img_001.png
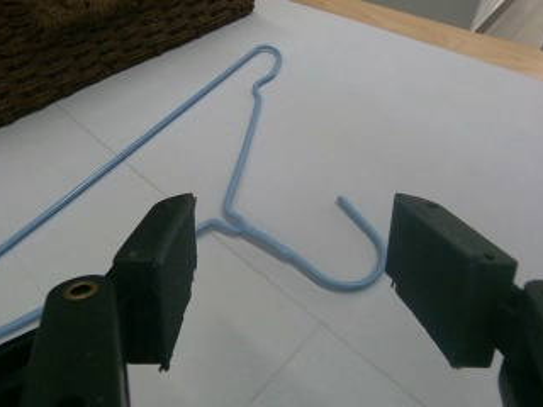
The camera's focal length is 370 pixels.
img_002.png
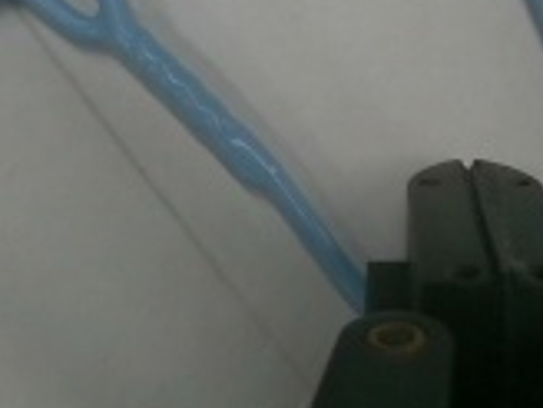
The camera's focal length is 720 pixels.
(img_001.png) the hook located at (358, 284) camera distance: 20.1cm
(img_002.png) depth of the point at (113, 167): 12.0cm
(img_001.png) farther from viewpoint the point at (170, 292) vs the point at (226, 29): the point at (226, 29)
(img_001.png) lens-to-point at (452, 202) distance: 23.8cm
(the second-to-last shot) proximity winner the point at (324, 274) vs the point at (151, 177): the point at (324, 274)
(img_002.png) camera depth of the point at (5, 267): 12.3cm
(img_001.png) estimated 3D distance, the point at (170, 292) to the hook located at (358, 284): 14.3cm
